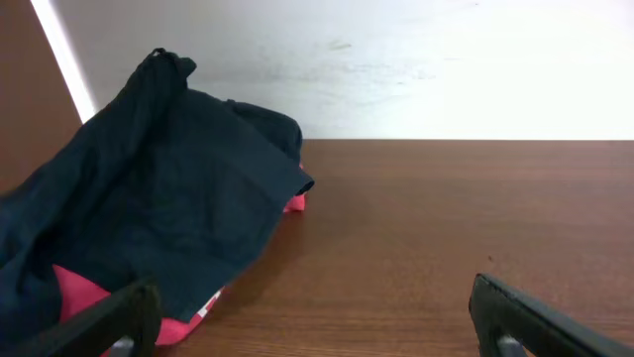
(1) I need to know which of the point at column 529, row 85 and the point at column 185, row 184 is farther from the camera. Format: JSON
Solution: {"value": "point at column 529, row 85"}
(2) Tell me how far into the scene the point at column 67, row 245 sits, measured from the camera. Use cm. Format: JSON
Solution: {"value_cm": 27.5}
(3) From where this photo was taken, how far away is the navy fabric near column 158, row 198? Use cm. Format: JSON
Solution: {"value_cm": 31.4}
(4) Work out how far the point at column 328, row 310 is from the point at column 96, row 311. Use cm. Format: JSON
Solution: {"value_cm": 24.4}
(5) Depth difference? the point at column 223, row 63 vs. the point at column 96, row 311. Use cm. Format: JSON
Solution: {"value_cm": 51.4}
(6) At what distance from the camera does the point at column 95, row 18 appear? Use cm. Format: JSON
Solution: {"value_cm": 57.0}
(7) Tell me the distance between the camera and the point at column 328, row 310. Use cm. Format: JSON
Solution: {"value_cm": 29.0}
